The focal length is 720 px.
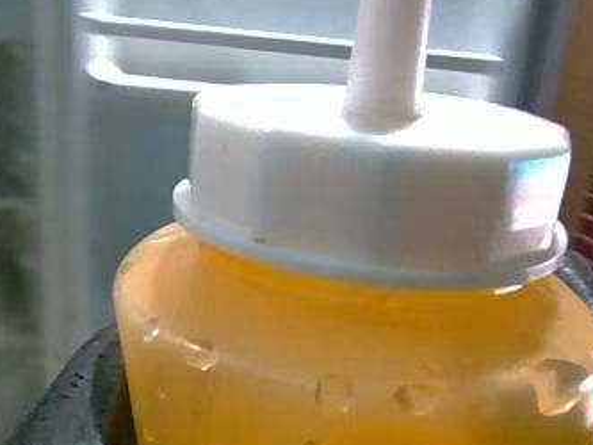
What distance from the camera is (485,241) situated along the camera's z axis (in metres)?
0.061

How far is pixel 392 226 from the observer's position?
59 millimetres

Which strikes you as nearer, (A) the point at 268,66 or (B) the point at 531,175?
(B) the point at 531,175

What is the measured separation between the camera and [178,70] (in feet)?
1.975

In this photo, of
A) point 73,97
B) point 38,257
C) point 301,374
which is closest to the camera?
point 301,374

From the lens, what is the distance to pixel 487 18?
0.603 meters

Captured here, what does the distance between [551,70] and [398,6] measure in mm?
587

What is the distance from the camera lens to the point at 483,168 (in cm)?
5.9

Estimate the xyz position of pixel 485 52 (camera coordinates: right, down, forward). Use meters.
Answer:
(0.152, -0.136, 0.600)

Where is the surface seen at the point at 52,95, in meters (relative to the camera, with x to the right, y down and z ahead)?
(-0.242, -0.125, 0.713)

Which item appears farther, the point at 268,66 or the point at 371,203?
the point at 268,66

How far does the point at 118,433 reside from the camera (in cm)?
6.4

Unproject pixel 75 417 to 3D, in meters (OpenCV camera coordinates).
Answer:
(-0.021, 0.018, 0.064)

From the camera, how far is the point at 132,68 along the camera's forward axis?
0.599 metres

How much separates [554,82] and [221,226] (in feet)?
1.988

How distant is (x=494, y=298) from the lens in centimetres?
6.5

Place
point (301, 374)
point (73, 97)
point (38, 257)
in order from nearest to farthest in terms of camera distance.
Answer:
point (301, 374) → point (73, 97) → point (38, 257)

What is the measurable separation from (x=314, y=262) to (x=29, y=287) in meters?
0.896

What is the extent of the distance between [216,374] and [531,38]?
0.582 m

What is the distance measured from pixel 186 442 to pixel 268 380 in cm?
1.1

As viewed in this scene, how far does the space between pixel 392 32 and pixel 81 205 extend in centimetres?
58.9

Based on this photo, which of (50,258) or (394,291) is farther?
(50,258)

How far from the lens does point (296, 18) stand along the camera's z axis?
629mm
